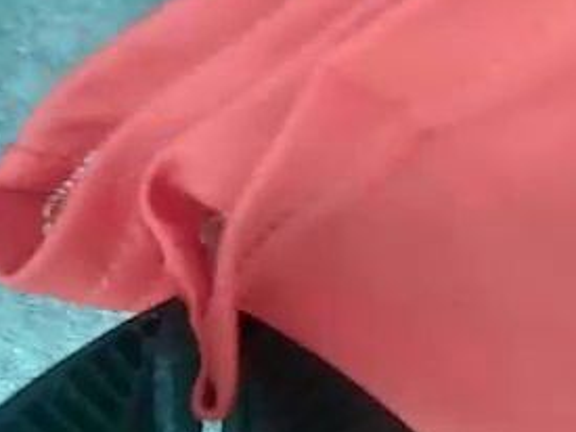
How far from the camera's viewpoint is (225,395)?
0.406 ft

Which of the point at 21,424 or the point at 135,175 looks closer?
the point at 21,424

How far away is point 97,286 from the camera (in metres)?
0.143

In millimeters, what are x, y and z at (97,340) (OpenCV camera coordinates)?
(-24, 16, 120)

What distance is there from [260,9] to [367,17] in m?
0.013

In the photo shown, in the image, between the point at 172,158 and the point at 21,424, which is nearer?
the point at 21,424

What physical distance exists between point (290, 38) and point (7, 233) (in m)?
0.054

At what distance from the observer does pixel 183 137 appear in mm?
125

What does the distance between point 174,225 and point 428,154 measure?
3.7 cm

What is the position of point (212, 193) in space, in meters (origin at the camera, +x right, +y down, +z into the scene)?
(-0.011, -0.003, 0.132)

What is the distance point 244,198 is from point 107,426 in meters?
0.039

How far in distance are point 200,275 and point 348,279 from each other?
2.3cm

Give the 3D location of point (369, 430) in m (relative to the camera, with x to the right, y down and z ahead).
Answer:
(0.009, 0.024, 0.106)

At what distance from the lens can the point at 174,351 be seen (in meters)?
0.121

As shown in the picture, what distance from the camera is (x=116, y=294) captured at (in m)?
0.143

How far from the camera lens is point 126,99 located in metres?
0.122

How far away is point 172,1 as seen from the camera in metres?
0.115

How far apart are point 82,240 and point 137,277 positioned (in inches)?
0.41

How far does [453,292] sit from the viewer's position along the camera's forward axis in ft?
0.471

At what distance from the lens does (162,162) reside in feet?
0.419
